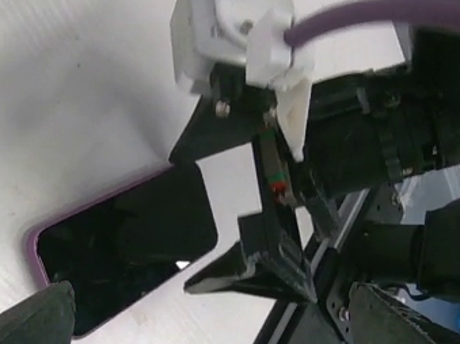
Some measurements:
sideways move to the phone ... 6.0 cm left
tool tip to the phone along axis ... 12.5 cm
